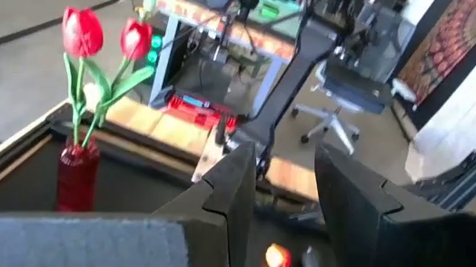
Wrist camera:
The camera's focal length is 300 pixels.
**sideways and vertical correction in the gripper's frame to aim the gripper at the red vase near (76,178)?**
left: 275 mm; down: 183 mm

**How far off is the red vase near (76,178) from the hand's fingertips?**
419 mm

